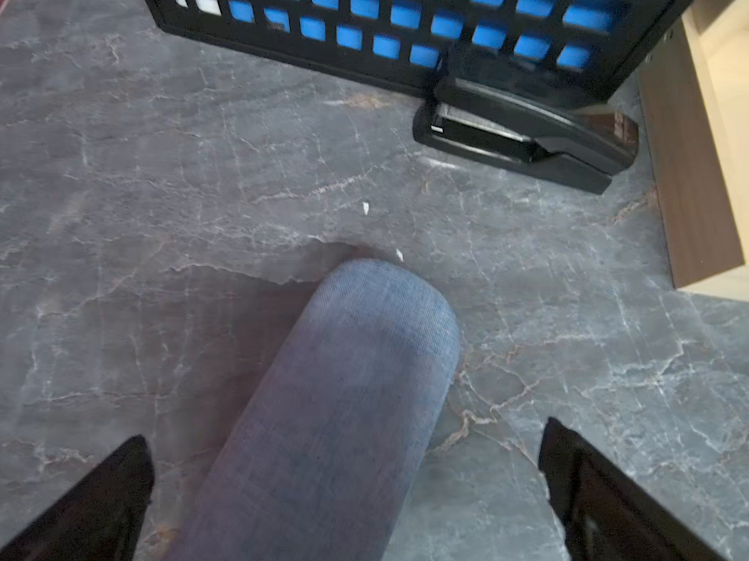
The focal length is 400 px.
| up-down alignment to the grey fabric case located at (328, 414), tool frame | Down by 3 centimeters. |
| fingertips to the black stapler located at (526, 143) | Right by 9 centimeters / up by 3 centimeters / forward by 14 centimeters. |
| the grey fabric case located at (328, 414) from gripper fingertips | 4 centimeters. |
